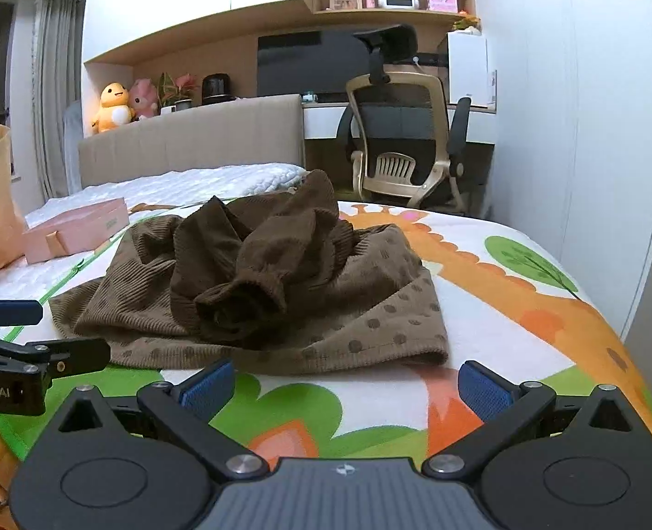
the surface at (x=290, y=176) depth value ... 1.34m.
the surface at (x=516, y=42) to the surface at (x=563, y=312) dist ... 1.33m.
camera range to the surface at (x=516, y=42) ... 1.02m.
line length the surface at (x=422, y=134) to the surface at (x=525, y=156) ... 0.51m.
